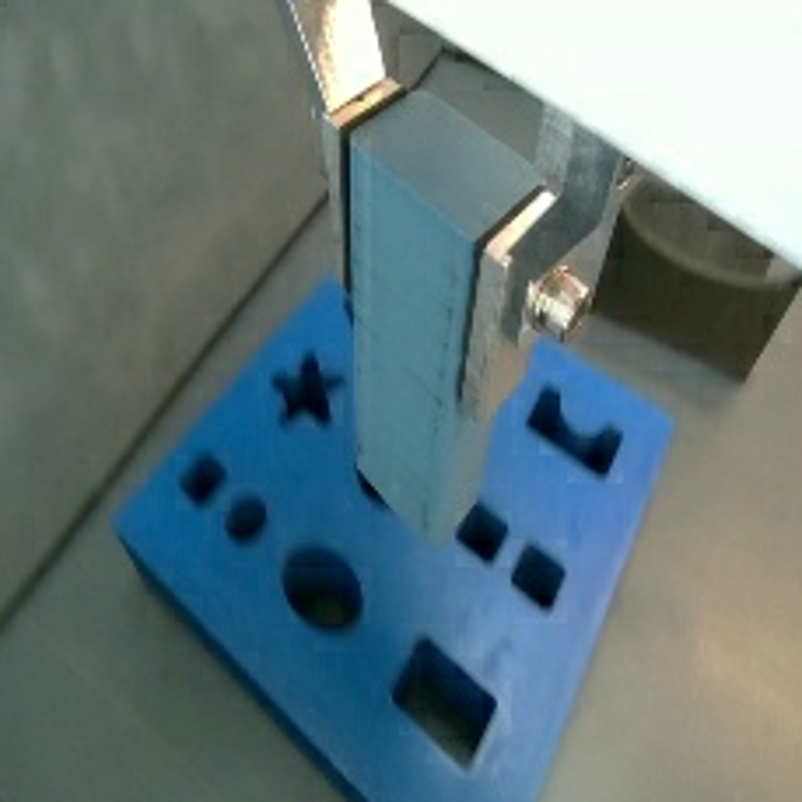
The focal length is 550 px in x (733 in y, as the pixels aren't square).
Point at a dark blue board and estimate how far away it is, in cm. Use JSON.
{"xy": [436, 684], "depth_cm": 28.6}
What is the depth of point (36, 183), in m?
0.337
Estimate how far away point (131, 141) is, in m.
0.379
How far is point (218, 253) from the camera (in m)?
0.419
